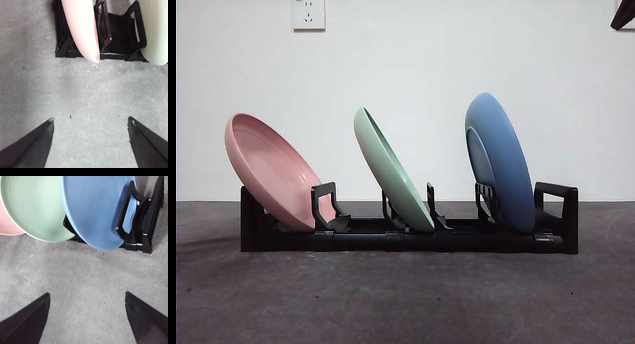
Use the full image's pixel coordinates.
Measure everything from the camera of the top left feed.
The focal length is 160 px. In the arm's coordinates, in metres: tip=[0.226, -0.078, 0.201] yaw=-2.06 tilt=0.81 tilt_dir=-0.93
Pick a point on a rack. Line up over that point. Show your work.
Rack: pixel (116, 33)
Where the gripper would land: (49, 134)
Offset right in the picture ≈ 0.137 m
Offset up in the picture ≈ 0.238 m
Picture right, in the arm's axes = (cos(yaw), sin(yaw)) = (cos(-2.06), sin(-2.06)) = (-0.470, -0.883)
Picture up, in the arm's axes = (-sin(yaw), cos(yaw)) = (0.883, -0.470)
Move = offset right × picture right + offset up × picture up = 0.137 × (-0.470, -0.883) + 0.238 × (0.883, -0.470) = (0.146, -0.233) m
Target = tip + move = (0.226, -0.078) + (0.146, -0.233) = (0.372, -0.311) m
Distance to move = √(0.146² + (-0.233)²) = 0.275 m
Lined up to begin with (within 0.02 m)? 0.275 ≥ 0.02, so no
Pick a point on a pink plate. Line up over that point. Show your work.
Pink plate: pixel (81, 28)
Where the gripper would land: (49, 134)
Offset right in the picture ≈ 0.008 m
Offset up in the picture ≈ 0.130 m
Picture right, in the arm's axes = (cos(yaw), sin(yaw)) = (cos(-2.06), sin(-2.06)) = (-0.470, -0.883)
Picture up, in the arm's axes = (-sin(yaw), cos(yaw)) = (0.883, -0.470)
Move = offset right × picture right + offset up × picture up = 0.008 × (-0.470, -0.883) + 0.130 × (0.883, -0.470) = (0.111, -0.068) m
Target = tip + move = (0.226, -0.078) + (0.111, -0.068) = (0.337, -0.146) m
Distance to move = √(0.111² + (-0.068)²) = 0.130 m
Lined up to begin with (within 0.02 m)? 0.130 ≥ 0.02, so no
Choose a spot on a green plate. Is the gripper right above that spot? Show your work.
Green plate: pixel (160, 29)
Where the gripper would land: (49, 134)
Offset right in the picture ≈ 0.137 m
Offset up in the picture ≈ 0.158 m
Picture right, in the arm's axes = (cos(yaw), sin(yaw)) = (cos(-2.06), sin(-2.06)) = (-0.470, -0.883)
Picture up, in the arm's axes = (-sin(yaw), cos(yaw)) = (0.883, -0.470)
Move = offset right × picture right + offset up × picture up = 0.137 × (-0.470, -0.883) + 0.158 × (0.883, -0.470) = (0.075, -0.195) m
Target = tip + move = (0.226, -0.078) + (0.075, -0.195) = (0.301, -0.273) m
Distance to move = √(0.075² + (-0.195)²) = 0.209 m
Lined up (within 0.02 m)? 0.209 ≥ 0.02, so no
